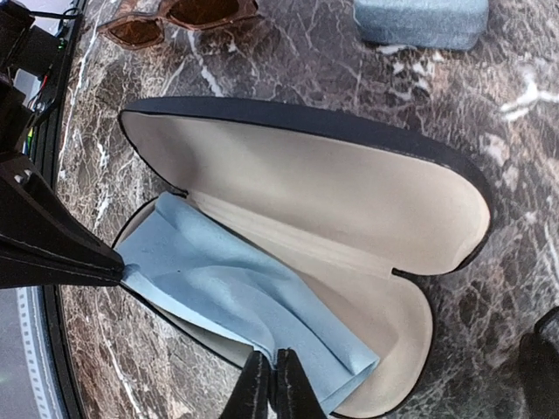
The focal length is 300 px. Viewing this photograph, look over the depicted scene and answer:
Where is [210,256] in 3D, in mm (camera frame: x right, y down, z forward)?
(-30, 23, 143)

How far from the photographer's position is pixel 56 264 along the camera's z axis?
3.92 inches

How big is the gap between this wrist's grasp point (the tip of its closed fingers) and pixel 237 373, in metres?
0.060

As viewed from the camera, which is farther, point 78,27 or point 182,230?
point 78,27

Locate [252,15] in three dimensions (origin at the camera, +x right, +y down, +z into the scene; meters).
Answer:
(-0.013, -0.135, 0.178)

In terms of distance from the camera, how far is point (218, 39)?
7.38 inches

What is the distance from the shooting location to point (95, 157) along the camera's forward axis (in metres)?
0.224

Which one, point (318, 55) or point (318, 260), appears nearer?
point (318, 260)

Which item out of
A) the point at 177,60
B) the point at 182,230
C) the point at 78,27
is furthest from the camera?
the point at 78,27

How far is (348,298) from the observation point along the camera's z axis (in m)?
0.123

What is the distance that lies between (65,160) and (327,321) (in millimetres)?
283

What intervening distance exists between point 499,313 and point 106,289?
23.7cm

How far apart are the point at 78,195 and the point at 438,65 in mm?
281

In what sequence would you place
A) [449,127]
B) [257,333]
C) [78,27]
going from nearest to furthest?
1. [257,333]
2. [449,127]
3. [78,27]

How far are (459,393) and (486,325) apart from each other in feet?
0.108

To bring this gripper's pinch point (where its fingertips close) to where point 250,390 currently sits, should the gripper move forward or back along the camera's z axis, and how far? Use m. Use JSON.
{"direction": "back", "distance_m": 0.026}

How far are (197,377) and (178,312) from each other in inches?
2.60

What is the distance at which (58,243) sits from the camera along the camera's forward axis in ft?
0.317

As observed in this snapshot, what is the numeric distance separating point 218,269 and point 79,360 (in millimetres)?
187

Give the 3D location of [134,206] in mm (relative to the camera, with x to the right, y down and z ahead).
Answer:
(-94, -3, 191)

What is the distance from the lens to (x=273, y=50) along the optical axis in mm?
166

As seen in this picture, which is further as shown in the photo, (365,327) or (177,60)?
(177,60)

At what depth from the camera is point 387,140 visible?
0.264ft

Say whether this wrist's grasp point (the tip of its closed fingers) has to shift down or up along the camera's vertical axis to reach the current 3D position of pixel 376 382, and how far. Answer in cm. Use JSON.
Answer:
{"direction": "down", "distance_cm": 2.2}

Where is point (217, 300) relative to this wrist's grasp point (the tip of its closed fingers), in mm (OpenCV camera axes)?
(-22, -16, 22)

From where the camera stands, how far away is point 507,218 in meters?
0.103

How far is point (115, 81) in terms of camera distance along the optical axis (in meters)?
0.235
